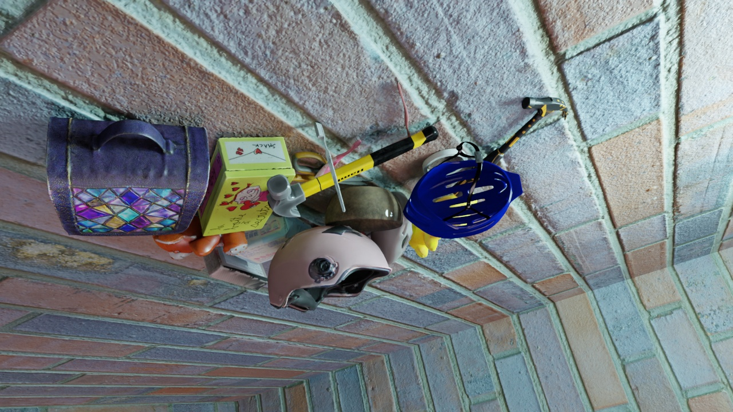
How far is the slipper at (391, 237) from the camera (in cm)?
123.4
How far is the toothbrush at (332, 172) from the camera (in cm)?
82.8
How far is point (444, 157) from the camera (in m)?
1.074
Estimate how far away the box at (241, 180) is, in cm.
93.2
